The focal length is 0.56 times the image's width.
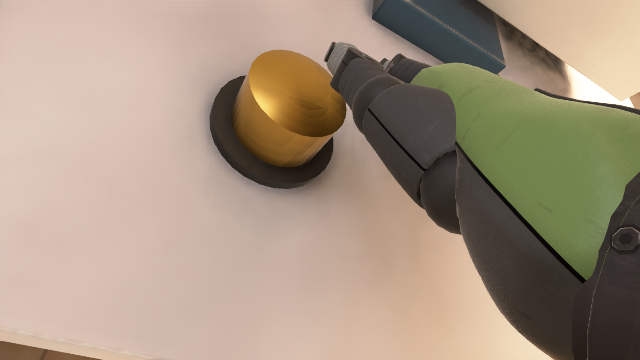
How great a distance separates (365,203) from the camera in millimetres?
230

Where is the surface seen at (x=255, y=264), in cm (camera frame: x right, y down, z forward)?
(-3.1, 4.1, 17.8)

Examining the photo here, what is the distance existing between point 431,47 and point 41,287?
1.127 ft

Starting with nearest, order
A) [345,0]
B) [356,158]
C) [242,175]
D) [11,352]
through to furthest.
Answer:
1. [242,175]
2. [356,158]
3. [345,0]
4. [11,352]

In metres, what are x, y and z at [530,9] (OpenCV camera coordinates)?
(0.214, -0.173, 0.371)

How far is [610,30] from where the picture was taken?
37.7 centimetres

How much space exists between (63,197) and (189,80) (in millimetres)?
91

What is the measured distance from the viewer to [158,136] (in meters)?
0.184

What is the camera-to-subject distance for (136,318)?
5.69 inches

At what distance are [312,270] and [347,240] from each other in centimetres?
3.0

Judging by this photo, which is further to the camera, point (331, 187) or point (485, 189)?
point (331, 187)

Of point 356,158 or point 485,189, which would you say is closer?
point 485,189

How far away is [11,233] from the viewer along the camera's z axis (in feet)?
0.453

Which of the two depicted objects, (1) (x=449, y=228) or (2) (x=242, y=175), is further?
(2) (x=242, y=175)

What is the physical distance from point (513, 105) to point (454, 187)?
0.85 inches

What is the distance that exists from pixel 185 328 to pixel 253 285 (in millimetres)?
34

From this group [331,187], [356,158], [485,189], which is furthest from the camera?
[356,158]

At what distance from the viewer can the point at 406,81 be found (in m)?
0.145

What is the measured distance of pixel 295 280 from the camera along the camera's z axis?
0.603ft

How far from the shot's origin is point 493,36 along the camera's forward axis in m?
0.376

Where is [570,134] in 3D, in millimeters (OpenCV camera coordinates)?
(43, -8, 62)

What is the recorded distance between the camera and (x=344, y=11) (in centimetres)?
31.9

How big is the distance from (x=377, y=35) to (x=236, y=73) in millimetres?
157
